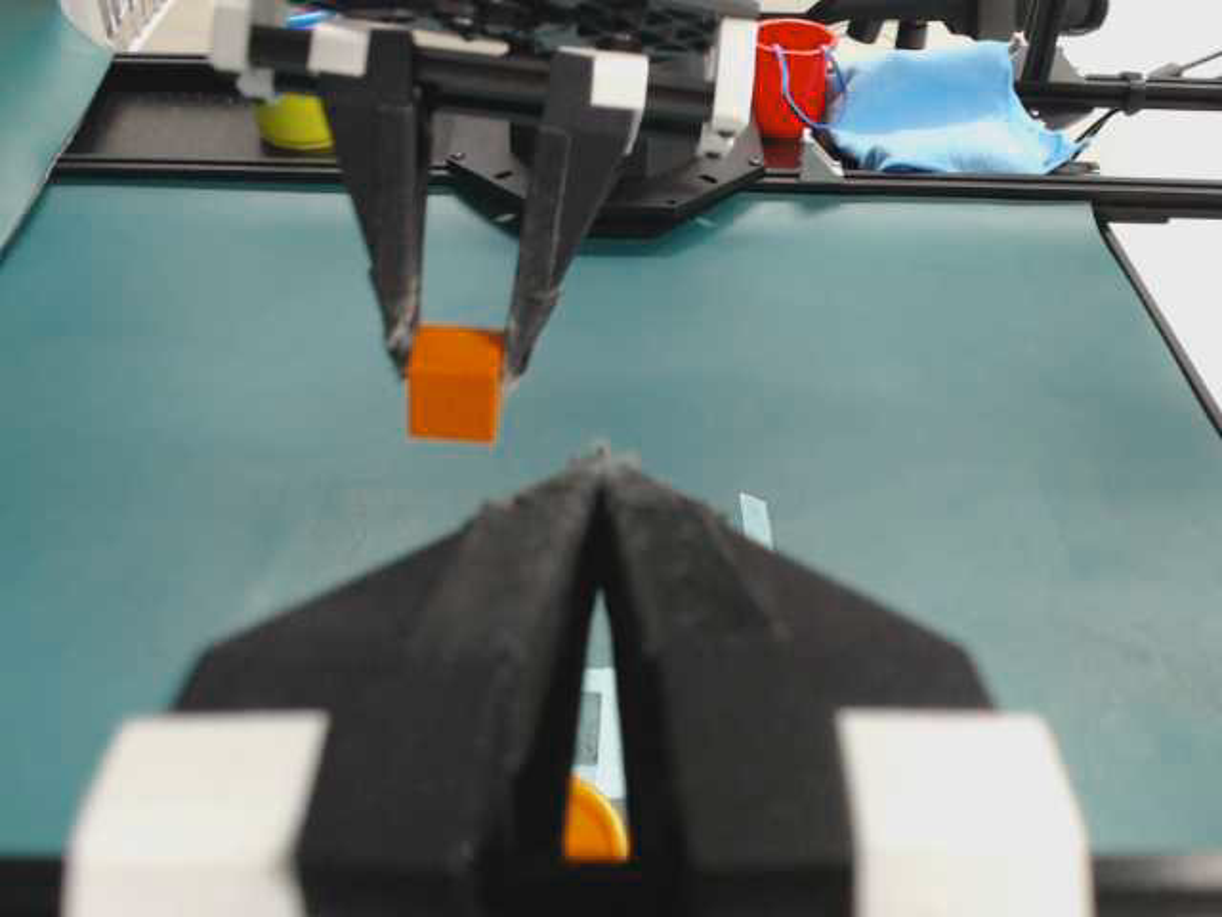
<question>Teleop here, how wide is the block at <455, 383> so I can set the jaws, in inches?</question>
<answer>roughly 0.9 in</answer>
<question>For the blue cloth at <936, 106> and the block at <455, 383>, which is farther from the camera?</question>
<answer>the blue cloth</answer>
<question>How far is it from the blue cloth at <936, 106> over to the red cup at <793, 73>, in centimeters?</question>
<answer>roughly 10.6 cm</answer>
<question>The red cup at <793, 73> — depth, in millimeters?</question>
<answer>roughly 893 mm</answer>
